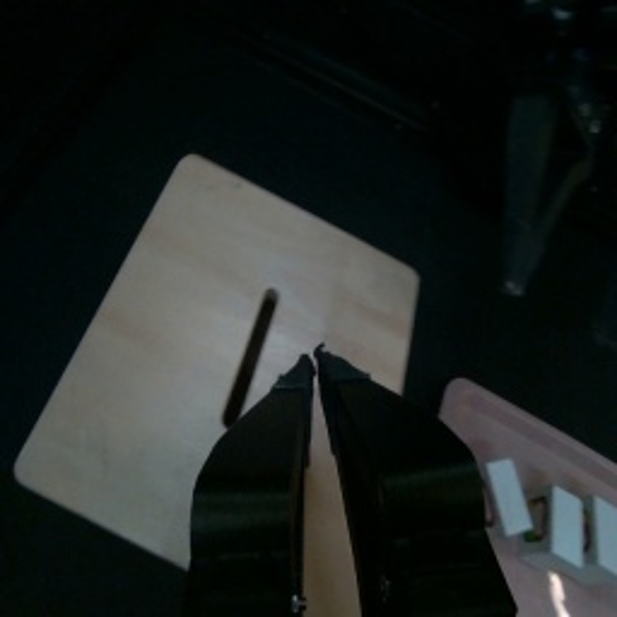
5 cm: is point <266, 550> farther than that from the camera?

yes

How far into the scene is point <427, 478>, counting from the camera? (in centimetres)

roughly 7.1 cm

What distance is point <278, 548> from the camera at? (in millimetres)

roughly 70 mm

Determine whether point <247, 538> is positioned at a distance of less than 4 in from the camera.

yes

